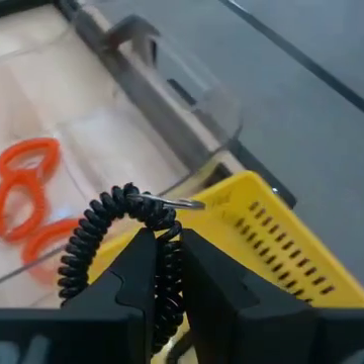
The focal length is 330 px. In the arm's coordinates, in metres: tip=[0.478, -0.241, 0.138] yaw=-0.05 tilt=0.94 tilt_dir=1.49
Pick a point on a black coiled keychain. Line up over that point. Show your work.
Black coiled keychain: at (89, 238)
Where the gripper would land: (141, 323)
Gap right in the image ≈ -0.026 m
Gap up in the image ≈ 0.003 m
Image right, in the arm's axes = (cos(yaw), sin(yaw)) = (cos(-0.05), sin(-0.05)) = (0.999, -0.050)
Image up, in the arm's axes = (-sin(yaw), cos(yaw)) = (0.050, 0.999)
Move = gap right × image right + gap up × image up = -0.026 × (0.999, -0.050) + 0.003 × (0.050, 0.999) = (-0.026, 0.004) m
Goal = tip + move = (0.478, -0.241) + (-0.026, 0.004) = (0.452, -0.237) m
Length of the move = √((-0.026)² + 0.004²) = 0.026 m
Lined up to begin with (within 0.02 m)? 0.026 ≥ 0.02, so no
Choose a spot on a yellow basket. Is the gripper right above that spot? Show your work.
Yellow basket: at (286, 243)
Where the gripper would land: (141, 323)
Gap right in the image ≈ 0.095 m
Gap up in the image ≈ 0.045 m
Image right, in the arm's axes = (cos(yaw), sin(yaw)) = (cos(-0.05), sin(-0.05)) = (0.999, -0.050)
Image up, in the arm's axes = (-sin(yaw), cos(yaw)) = (0.050, 0.999)
Move = gap right × image right + gap up × image up = 0.095 × (0.999, -0.050) + 0.045 × (0.050, 0.999) = (0.097, 0.040) m
Goal = tip + move = (0.478, -0.241) + (0.097, 0.040) = (0.575, -0.201) m
Length of the move = √(0.097² + 0.040²) = 0.105 m
Lined up (within 0.02 m)? 0.105 ≥ 0.02, so no
